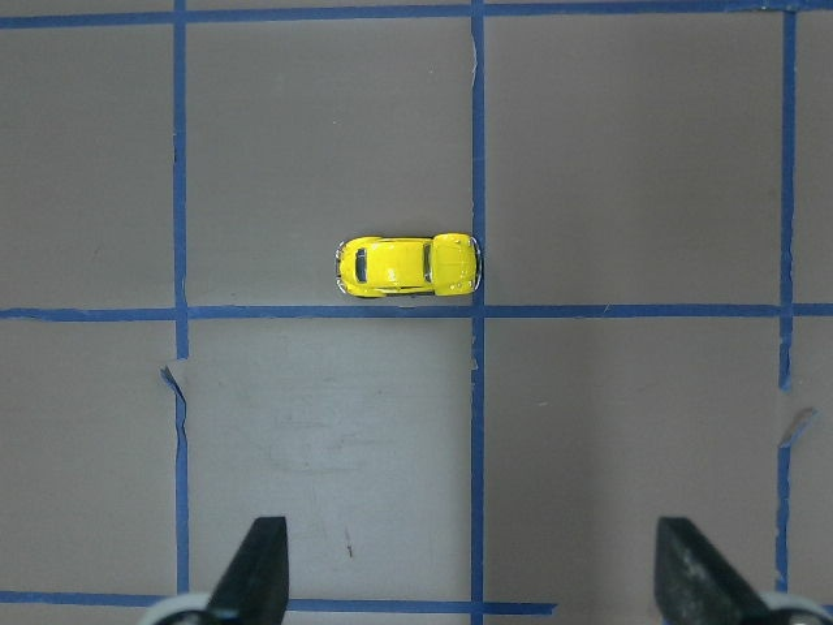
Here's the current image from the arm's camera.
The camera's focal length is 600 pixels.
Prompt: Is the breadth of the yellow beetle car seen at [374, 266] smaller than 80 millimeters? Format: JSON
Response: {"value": true}

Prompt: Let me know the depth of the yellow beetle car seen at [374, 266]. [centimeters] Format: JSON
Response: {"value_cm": 44.7}

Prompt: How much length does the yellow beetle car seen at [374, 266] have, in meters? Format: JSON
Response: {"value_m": 0.111}

